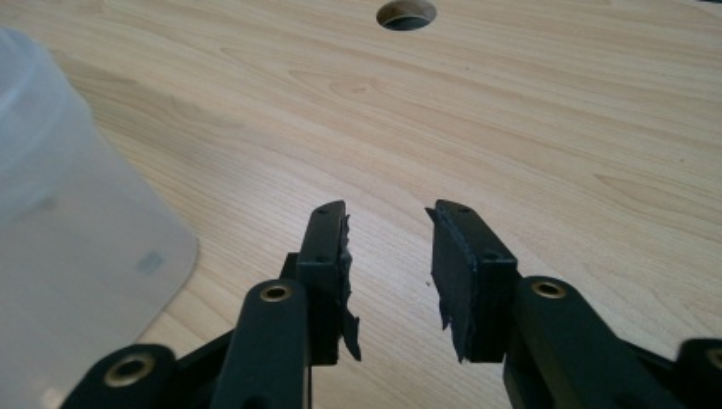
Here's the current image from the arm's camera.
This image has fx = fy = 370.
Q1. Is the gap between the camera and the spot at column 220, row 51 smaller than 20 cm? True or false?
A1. False

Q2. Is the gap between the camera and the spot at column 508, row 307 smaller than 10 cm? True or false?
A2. True

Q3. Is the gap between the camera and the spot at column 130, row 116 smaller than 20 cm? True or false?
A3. False

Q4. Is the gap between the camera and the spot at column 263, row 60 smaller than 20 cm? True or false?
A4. False

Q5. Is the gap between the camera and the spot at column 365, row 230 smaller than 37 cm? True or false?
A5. True

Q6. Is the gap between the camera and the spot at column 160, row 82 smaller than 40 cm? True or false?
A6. True

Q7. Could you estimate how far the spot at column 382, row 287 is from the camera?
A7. Approximately 18.0 cm

